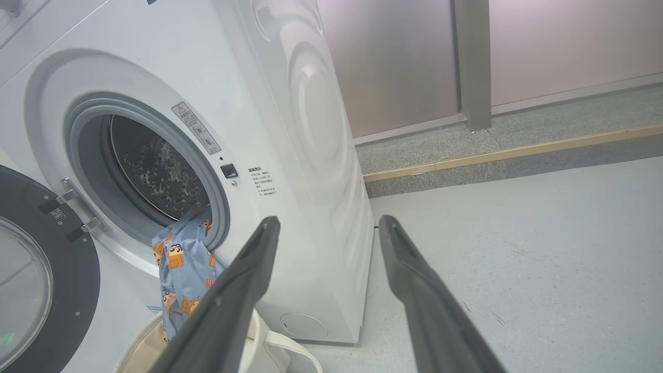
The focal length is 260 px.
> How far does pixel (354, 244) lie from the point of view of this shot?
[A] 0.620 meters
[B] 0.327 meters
A
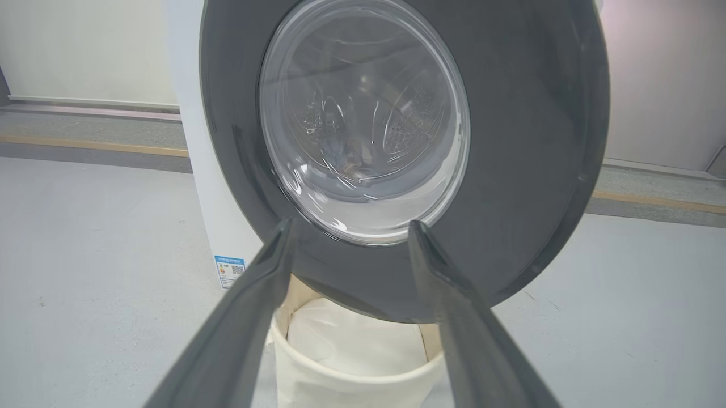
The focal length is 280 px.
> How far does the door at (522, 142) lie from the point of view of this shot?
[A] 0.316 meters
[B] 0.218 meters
B
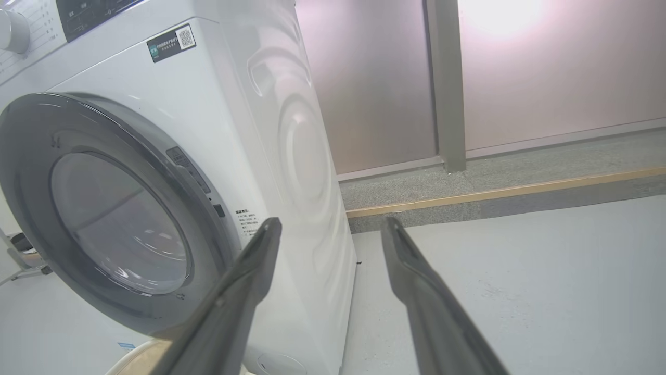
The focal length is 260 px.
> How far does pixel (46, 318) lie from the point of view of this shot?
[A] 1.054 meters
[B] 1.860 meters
A
